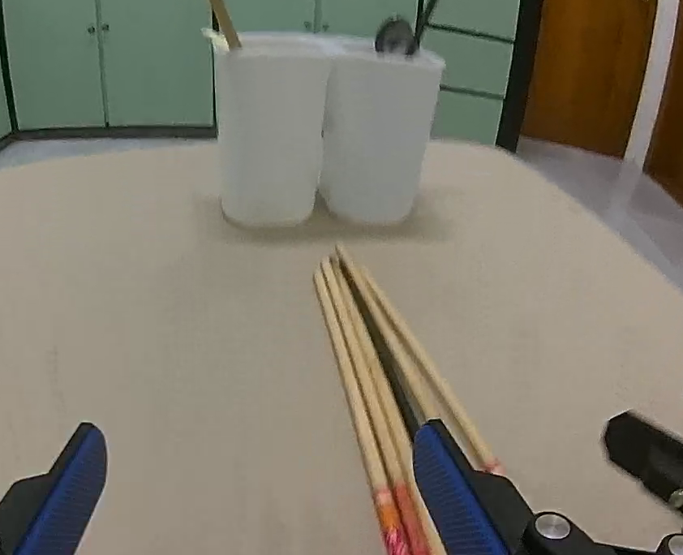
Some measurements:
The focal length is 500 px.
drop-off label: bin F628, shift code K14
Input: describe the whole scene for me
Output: A gripper with blue-padded fingers is over a beige table with a bunch of thin chopstick-like sticks on it, mostly pale wood with one dark one. Two white containers stand side by side behind them with utensils poking out. Green cabinets and a brown wooden surface are in the background.
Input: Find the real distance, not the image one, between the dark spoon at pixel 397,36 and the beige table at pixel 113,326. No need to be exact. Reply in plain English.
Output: Just about 0.28m.
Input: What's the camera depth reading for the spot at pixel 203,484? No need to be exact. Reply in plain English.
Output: Estimated at 0.18m.
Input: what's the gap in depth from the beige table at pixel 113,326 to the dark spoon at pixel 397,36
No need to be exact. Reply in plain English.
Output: Approximately 0.10m.
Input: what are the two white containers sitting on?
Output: They're sitting on the beige table.
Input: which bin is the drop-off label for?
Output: bin F628
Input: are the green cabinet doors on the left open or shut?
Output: shut
